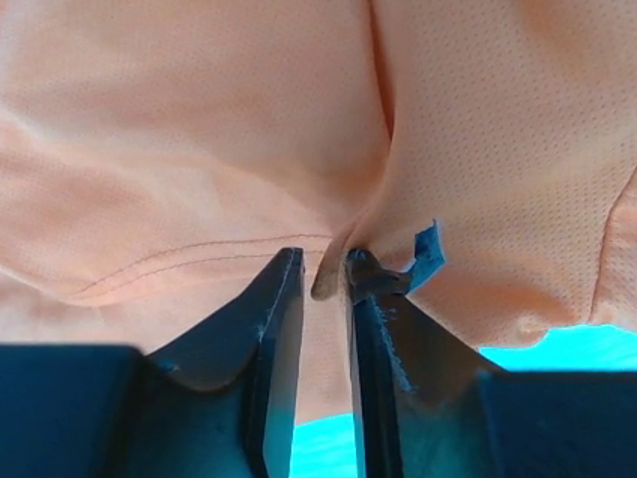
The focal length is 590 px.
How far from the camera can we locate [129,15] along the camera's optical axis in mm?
151

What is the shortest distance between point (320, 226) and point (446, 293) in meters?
0.042

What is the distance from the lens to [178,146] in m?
0.171

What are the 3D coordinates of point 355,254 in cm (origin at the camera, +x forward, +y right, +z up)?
(14.0, 0.9, -0.4)

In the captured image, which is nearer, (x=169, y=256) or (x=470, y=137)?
(x=470, y=137)

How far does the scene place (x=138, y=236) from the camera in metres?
0.199

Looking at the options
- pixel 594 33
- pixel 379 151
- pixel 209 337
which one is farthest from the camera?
pixel 379 151

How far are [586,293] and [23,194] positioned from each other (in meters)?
0.179

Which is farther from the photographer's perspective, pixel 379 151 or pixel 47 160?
pixel 47 160

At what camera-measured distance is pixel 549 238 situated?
15.7 centimetres

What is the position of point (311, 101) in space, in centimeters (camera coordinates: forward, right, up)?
(15.6, -0.2, 3.7)

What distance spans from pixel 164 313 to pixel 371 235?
9.8 cm

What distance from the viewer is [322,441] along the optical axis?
0.866ft

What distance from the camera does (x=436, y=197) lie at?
0.148 m

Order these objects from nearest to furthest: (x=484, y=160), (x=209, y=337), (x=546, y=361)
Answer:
(x=209, y=337) → (x=484, y=160) → (x=546, y=361)

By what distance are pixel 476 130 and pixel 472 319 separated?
62mm

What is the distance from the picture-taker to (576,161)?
13.9 centimetres

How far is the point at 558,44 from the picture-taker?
0.121 metres

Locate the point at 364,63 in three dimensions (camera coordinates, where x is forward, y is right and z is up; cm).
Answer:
(14.6, 1.2, 4.4)

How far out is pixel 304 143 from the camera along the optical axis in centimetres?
16.3

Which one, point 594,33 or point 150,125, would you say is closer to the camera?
point 594,33

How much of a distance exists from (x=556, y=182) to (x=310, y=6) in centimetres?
7.5

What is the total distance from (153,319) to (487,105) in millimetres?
147
